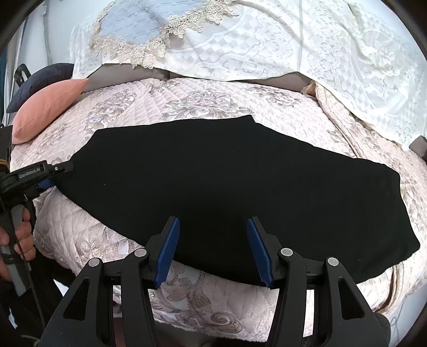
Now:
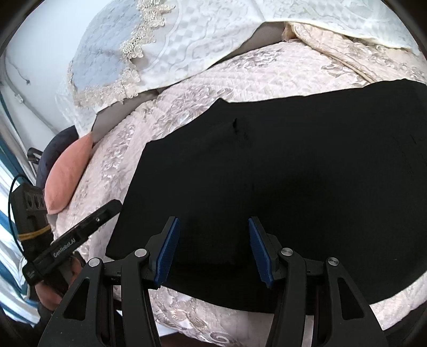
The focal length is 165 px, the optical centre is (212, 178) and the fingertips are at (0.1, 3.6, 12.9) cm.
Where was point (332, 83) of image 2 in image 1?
[331, 145]
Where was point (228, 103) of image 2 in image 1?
[254, 122]
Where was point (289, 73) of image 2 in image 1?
[302, 123]
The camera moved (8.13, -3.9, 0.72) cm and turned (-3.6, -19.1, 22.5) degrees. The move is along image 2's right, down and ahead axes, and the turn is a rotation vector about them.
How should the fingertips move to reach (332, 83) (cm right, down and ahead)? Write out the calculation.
In image 1: (331, 145)
Lens distortion: large, but it has little effect on this depth
Corrected for the turn = (331, 145) rotated by (3.6, 19.1, -22.5) degrees = (412, 44)
Shift in x = 412 − 332 = 80 px
Pixels from centre = 412 − 212 = 200 px
Depth = (focal length × move right − pixels from centre × move ahead) / shift = (165 × 8.13 − 200 × 0.72) / 80 = (1341.45 − 144) / 80 = 1197.45 / 80 = 15.0 cm
Right of the camera ≈ 16.3 cm
Down from the camera ≈ -13.0 cm
Offset = (right, down, depth) − fingertips = (16.3, -13.0, 15.0) − (0.1, 3.6, 12.9) = (16.2, -16.6, 2.1) cm
Between the fingers? no
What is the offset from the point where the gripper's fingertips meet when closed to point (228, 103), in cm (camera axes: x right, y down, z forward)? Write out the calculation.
In image 1: (254, 122)
Lens distortion: small
Corrected for the turn = (254, 122) rotated by (3.6, 19.1, -22.5) degrees = (288, 76)
Shift in x = 288 − 228 = 60 px
Pixels from centre = 288 − 212 = 76 px
Depth = (focal length × move right − pixels from centre × move ahead) / shift = (165 × 8.13 − 76 × 0.72) / 60 = (1341.45 − 54.72) / 60 = 1286.73 / 60 = 21.4 cm
Right of the camera ≈ 2.3 cm
Down from the camera ≈ -10.7 cm
Offset = (right, down, depth) − fingertips = (2.3, -10.7, 21.4) − (0.1, 3.6, 12.9) = (2.2, -14.3, 8.5) cm
Between the fingers? no
